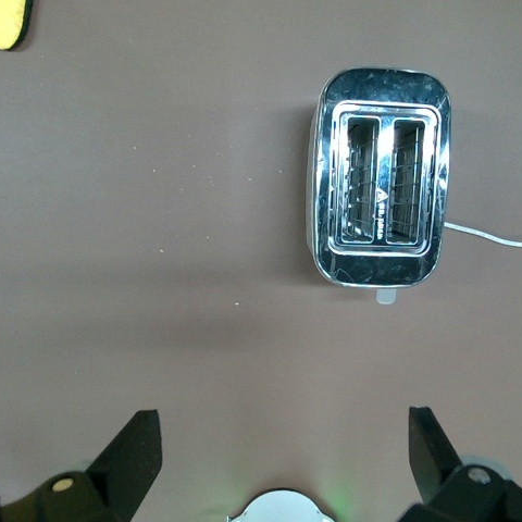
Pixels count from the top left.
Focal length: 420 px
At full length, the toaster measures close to 9.6 inches.
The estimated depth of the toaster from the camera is 18.9 inches.
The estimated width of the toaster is 6.3 inches.
